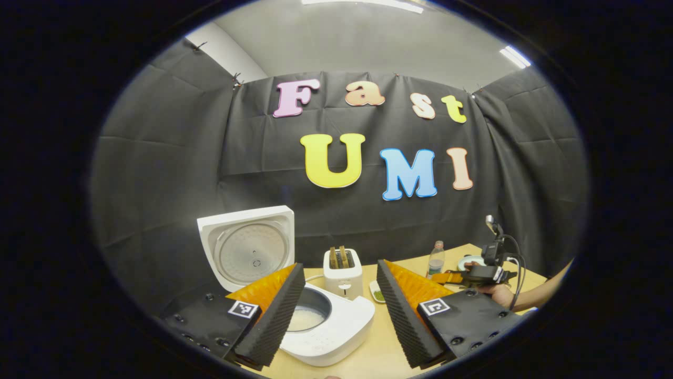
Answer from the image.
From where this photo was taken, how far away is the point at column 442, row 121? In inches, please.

about 35.2 in

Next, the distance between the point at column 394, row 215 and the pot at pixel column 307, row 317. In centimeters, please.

about 73.9 cm

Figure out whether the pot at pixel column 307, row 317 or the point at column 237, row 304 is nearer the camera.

the point at column 237, row 304

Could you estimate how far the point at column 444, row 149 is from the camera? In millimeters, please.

about 896 mm

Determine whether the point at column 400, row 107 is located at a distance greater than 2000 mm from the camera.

nope

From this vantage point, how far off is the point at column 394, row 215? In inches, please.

about 35.9 in

